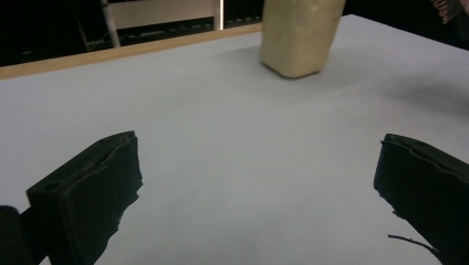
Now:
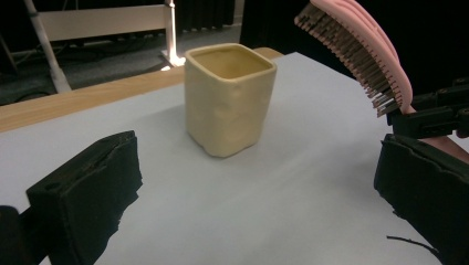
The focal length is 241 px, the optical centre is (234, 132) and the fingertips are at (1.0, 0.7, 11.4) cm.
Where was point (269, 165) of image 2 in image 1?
[334, 86]
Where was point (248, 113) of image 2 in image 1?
[321, 31]
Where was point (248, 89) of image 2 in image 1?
[324, 5]
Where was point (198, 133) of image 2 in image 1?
[274, 56]
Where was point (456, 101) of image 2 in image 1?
out of view
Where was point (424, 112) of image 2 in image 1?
out of view
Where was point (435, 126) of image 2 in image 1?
out of view
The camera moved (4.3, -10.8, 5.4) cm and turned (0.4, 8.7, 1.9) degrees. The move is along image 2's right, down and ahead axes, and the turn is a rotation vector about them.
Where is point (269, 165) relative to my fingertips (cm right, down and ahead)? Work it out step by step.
In image 1: (334, 86)
Lens distortion: small
Without the rotation = (334, 86) rotated by (-0.4, -8.7, -1.9) degrees = (292, 87)
Disparity in y = 87 - 165 = -78 px
Pixels from centre = 87 - 132 = -45 px
Depth = (focal length * move down - pixels from centre * move ahead) / disparity = (241 * (-10.8) - (-45) * 5.4) / (-78) = (-2602.8 - (-243)) / (-78) = -2359.8 / (-78) = 30.3 cm
Right of the camera = (x - centre x) * depth / focal length = (269 - 234) * 30.3 / 241 = 4.4 cm
Down from the camera = (y - centre y) * depth / focal length = (165 - 132) * 30.3 / 241 = 4.1 cm
Offset = (right, down, depth) - fingertips = (4.4, 4.1, 30.3) - (1.0, 0.7, 11.4) = (3.4, 3.4, 18.9) cm
Would the fingertips close on that exact spot? no
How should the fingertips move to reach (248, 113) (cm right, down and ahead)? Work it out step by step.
In image 1: (321, 31)
Lens distortion: small
Without the rotation = (321, 31) rotated by (-0.4, -8.7, -1.9) degrees = (278, 35)
Disparity in y = 35 - 113 = -78 px
Pixels from centre = 35 - 132 = -97 px
Depth = (focal length * move down - pixels from centre * move ahead) / disparity = (241 * (-10.8) - (-97) * 5.4) / (-78) = (-2602.8 - (-523.8)) / (-78) = -2079 / (-78) = 26.7 cm
Right of the camera = (x - centre x) * depth / focal length = (248 - 234) * 26.7 / 241 = 1.6 cm
Down from the camera = (y - centre y) * depth / focal length = (113 - 132) * 26.7 / 241 = -2.1 cm
Offset = (right, down, depth) - fingertips = (1.6, -2.1, 26.7) - (1.0, 0.7, 11.4) = (0.6, -2.8, 15.3) cm
Would the fingertips close on that exact spot? no
